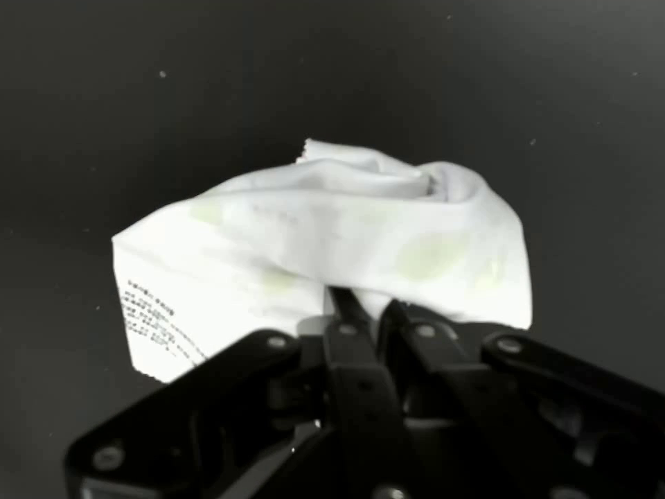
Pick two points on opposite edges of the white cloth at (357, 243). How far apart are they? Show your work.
Real size ≈ 14.1 cm
Edge pixels: (116, 279), (518, 219)
Size in the image = √((518 − 116)² + (279 − 219)²) = 406 px
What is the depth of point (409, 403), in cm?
12.4
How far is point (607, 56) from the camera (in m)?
0.18
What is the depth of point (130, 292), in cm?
18.9
